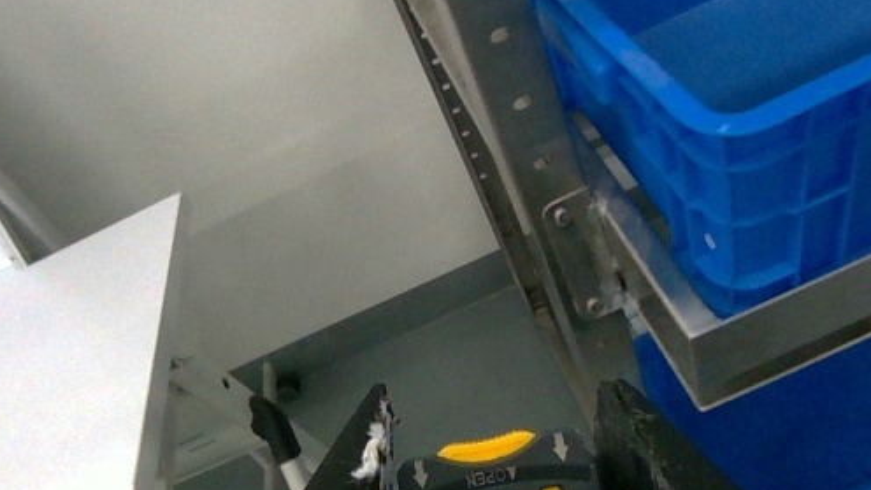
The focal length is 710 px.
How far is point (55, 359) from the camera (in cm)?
75.9
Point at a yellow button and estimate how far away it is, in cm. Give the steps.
Position in the image: (501, 446)
Opposite edges: (442, 458), (533, 439)
Size in the image = √((533 - 442)² + (458 - 439)²) = 93 px
Physical size ≈ 1.2 cm
Distance from the camera = focal length · physical size / size in the image = 710 · 1.2 / 93 = 9.2 cm
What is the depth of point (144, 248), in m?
0.851
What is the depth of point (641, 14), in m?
0.627
